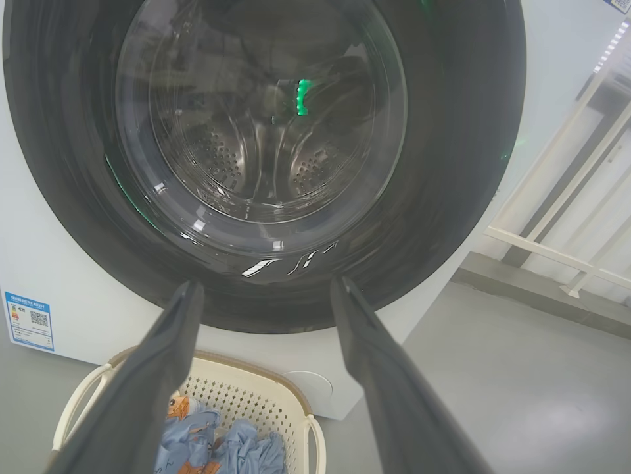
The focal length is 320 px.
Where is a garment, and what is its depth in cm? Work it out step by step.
Position in the image: (246, 455)
Edges: (218, 446), (283, 446)
Size in pixels = 283 - 218 = 65 px
Actual size ≈ 9.5 cm
Depth = focal length × actual size / size in pixels = 320 × 9.5 / 65 = 46.8 cm
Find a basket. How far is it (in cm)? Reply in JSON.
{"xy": [237, 389], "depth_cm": 51.3}
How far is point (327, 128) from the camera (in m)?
0.370
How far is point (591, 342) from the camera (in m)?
1.288
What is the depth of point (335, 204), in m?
0.401
